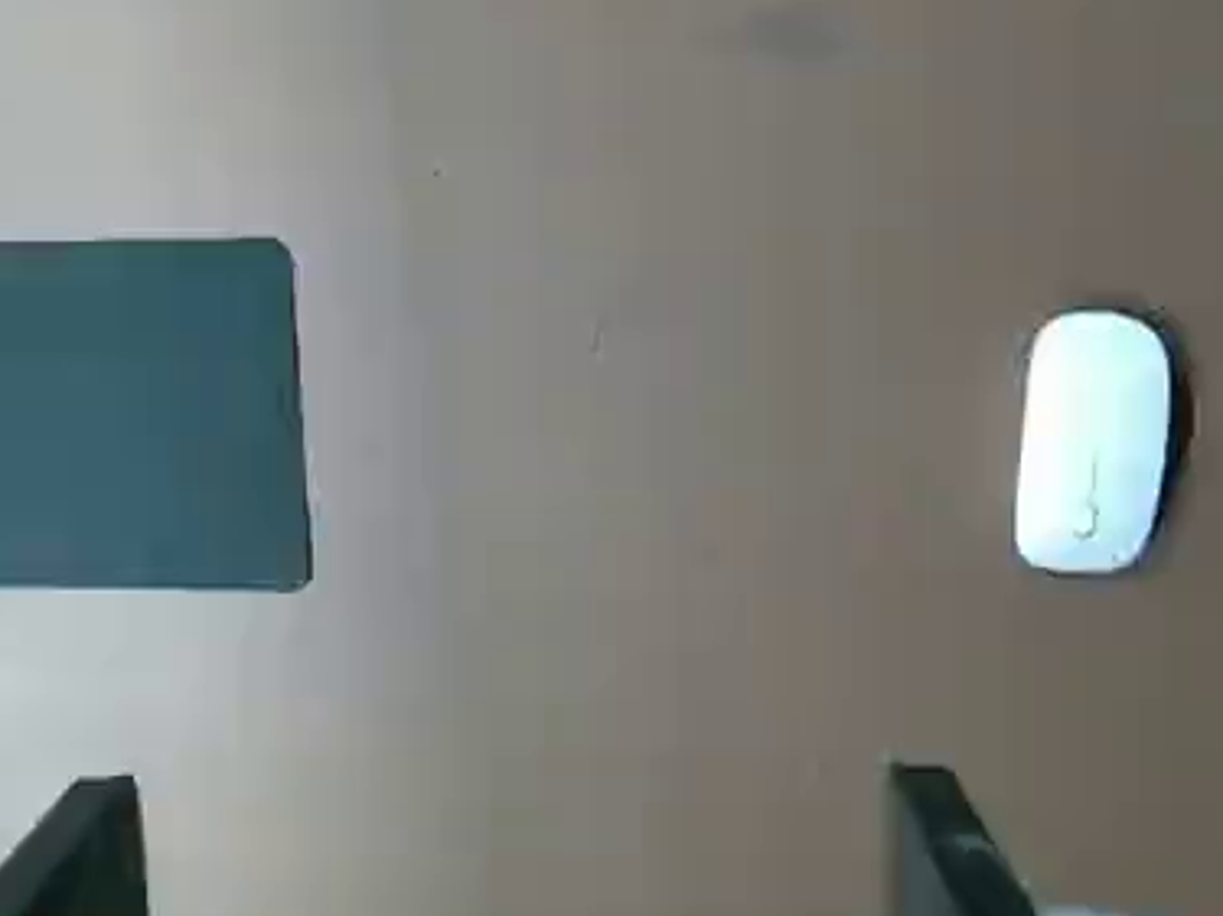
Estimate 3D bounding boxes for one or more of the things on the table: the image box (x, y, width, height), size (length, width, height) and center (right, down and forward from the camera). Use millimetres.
1. white computer mouse: [1014, 310, 160, 264]; [112, 61, 20]; [201, -6, 534] mm

